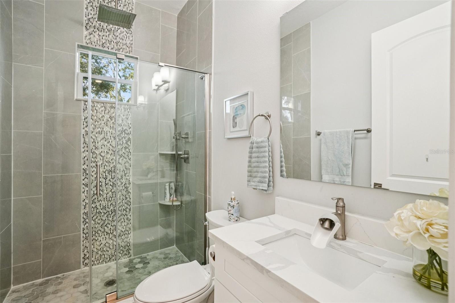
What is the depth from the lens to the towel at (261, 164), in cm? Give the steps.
Edges: (264, 137), (264, 192)
Physical size across the view: about 34.7 cm
Size in pixels = 192 - 137 = 55 px
Focal length: about 190 px
Depth = focal length * physical size / size in pixels = 190 * 34.7 / 55 = 119.9 cm
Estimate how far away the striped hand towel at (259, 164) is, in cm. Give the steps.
Edges: (264, 137), (264, 192)
Physical size across the view: about 34.6 cm
Size in pixels = 192 - 137 = 55 px
Depth = focal length * physical size / size in pixels = 190 * 34.6 / 55 = 119.5 cm
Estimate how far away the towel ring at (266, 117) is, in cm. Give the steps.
Edges: (267, 112), (267, 138)
Physical size across the view: about 16.8 cm
Size in pixels = 138 - 112 = 26 px
Depth = focal length * physical size / size in pixels = 190 * 16.8 / 26 = 122.8 cm
